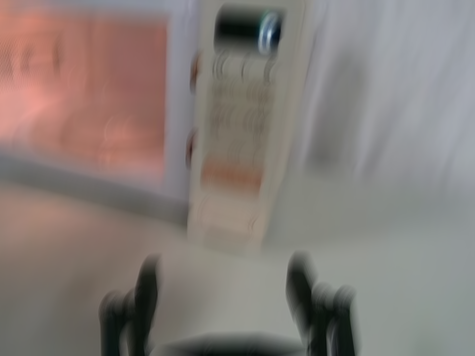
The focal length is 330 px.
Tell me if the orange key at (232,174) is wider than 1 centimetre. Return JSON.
{"estimate": true}
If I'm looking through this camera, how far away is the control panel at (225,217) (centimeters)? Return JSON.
{"estimate_cm": 33.4}
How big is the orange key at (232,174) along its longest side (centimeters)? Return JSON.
{"estimate_cm": 5.8}
